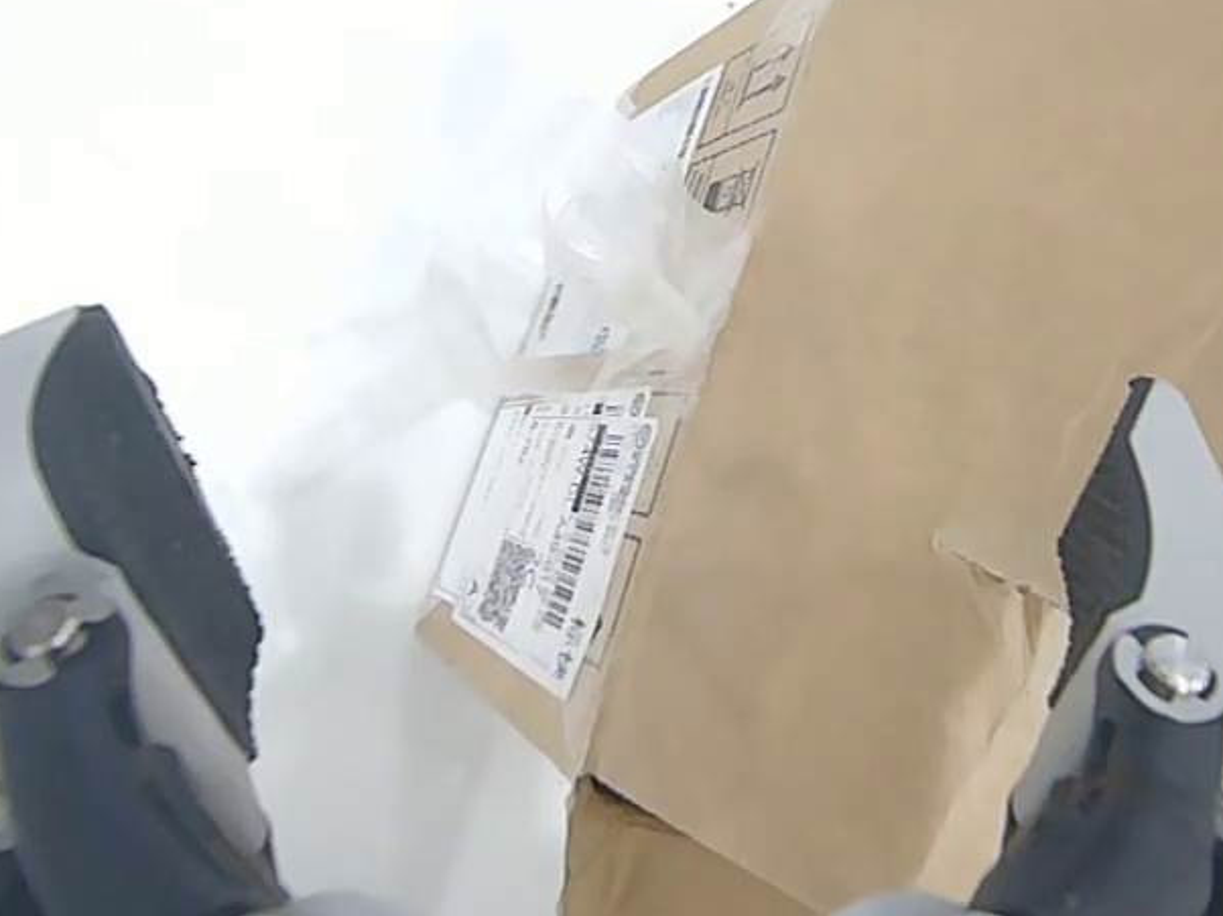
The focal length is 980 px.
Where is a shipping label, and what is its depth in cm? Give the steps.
Location: (567, 502)
Endpoints: (499, 650), (589, 397)
Apparent size = sqrt((589 - 499)^2 + (650 - 397)^2) = 269 px
Physical size ≈ 8.1 cm
Depth = focal length * physical size / apparent size = 980 * 8.1 / 269 = 29.5 cm
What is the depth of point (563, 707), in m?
0.241
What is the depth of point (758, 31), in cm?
30.6
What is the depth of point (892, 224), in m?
0.226
